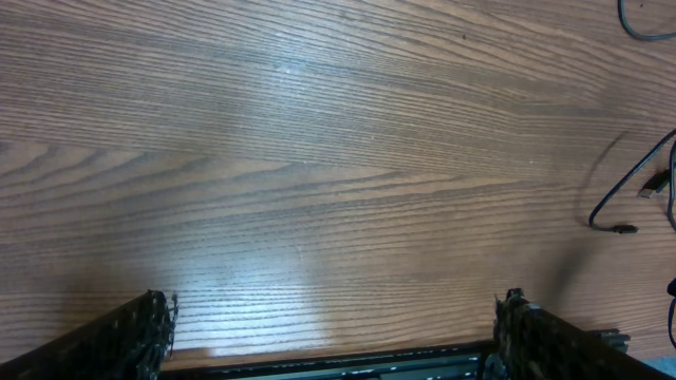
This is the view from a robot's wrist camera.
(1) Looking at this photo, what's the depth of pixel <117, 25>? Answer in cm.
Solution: Approximately 25 cm.
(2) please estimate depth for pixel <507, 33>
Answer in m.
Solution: Roughly 0.34 m from the viewpoint.
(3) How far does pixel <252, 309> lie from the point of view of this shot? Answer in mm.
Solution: Roughly 333 mm from the viewpoint.
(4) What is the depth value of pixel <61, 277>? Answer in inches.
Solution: I'd say 11 in.
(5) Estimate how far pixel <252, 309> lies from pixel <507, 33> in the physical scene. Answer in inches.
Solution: approx 15 in
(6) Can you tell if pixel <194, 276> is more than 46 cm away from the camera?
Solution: No.
